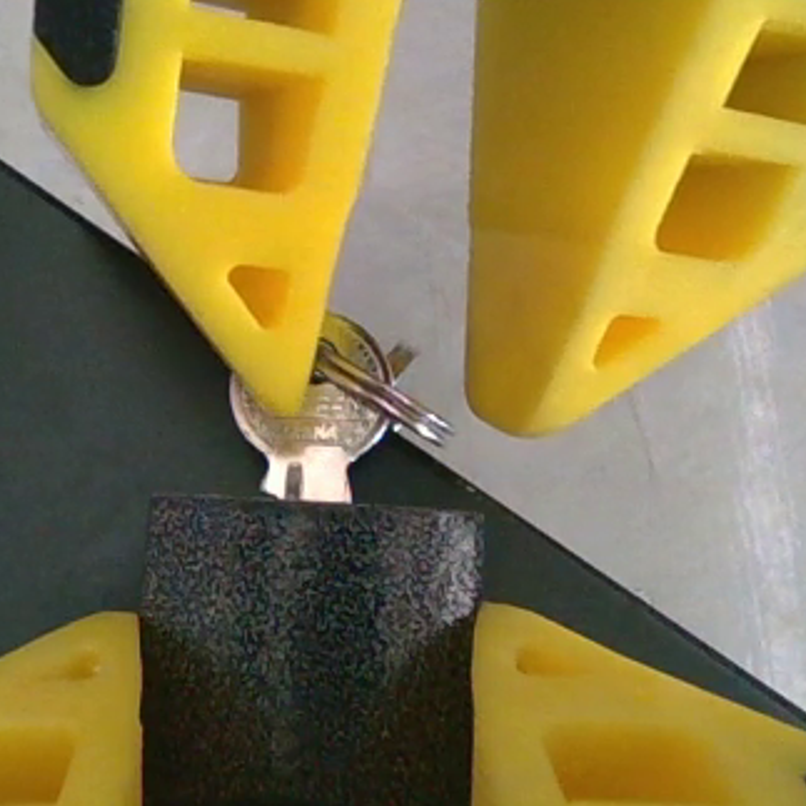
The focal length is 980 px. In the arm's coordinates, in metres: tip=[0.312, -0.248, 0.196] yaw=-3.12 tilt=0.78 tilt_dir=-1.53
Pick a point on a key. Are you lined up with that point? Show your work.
Key: at (310, 445)
Where the gripper would land if lowered vertically: (308, 676)
Error right in the image ≈ 0.000 m
Error up in the image ≈ 0.022 m
Image right, in the arm's axes = (cos(yaw), sin(yaw)) = (cos(-3.12), sin(-3.12)) = (-1.000, -0.022)
Image up, in the arm's axes = (-sin(yaw), cos(yaw)) = (0.022, -1.000)
Move = error right · image right + error up · image up = 0.000 · (-1.000, -0.022) + 0.022 · (0.022, -1.000) = (0.000, -0.022) m
Goal = tip + move = (0.312, -0.248) + (0.000, -0.022) = (0.312, -0.270) m
Distance to move = √(0.000² + (-0.022)²) = 0.022 m
Lined up (within 0.02 m)? 0.022 ≥ 0.02, so no
